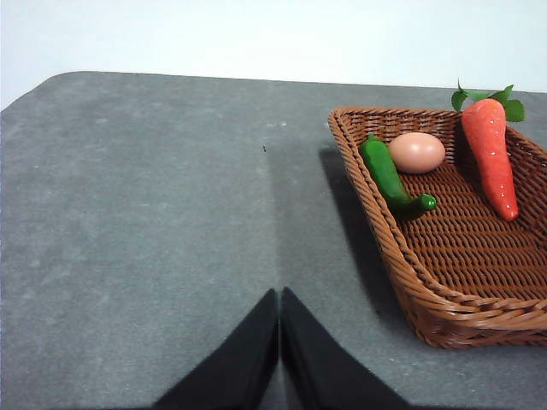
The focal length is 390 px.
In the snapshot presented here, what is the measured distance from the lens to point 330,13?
66.9 cm

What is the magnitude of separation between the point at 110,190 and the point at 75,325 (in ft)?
0.549

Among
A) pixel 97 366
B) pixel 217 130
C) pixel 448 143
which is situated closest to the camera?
pixel 97 366

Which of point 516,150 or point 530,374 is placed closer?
point 530,374

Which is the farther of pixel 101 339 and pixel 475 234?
pixel 475 234

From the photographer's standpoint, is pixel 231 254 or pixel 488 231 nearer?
pixel 231 254

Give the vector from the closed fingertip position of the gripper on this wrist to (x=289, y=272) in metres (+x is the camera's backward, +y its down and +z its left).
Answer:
(-0.184, 0.024, -0.006)

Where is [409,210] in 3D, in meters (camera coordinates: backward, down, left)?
(-0.311, 0.004, -0.104)

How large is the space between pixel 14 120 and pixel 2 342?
0.379 m

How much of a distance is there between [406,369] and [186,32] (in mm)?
631

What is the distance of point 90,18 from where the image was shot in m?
0.643

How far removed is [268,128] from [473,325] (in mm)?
399

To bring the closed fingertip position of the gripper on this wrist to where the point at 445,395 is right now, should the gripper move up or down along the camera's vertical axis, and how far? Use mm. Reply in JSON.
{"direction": "down", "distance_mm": 83}

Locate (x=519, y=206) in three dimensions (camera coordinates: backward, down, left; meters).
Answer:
(-0.363, 0.001, -0.223)

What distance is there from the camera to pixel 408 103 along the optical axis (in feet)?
2.184

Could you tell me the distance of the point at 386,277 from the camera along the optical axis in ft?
1.014

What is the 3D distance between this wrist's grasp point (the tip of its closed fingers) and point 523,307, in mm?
149

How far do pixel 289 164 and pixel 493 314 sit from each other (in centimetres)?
29.6

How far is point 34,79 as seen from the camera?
68.8 centimetres

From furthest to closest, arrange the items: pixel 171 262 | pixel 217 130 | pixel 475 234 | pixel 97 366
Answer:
pixel 217 130
pixel 475 234
pixel 171 262
pixel 97 366

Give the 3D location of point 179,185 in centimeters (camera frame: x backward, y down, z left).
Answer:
(-40.3, -2.0, 10.5)

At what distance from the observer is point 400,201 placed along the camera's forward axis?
0.330 meters

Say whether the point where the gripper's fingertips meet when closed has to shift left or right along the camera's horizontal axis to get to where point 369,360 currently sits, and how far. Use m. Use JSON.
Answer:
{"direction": "right", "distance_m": 0.056}

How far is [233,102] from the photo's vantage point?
62.1 centimetres

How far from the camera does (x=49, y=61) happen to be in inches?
26.54

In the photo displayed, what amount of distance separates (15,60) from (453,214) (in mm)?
732

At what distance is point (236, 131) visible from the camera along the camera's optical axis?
1.725ft
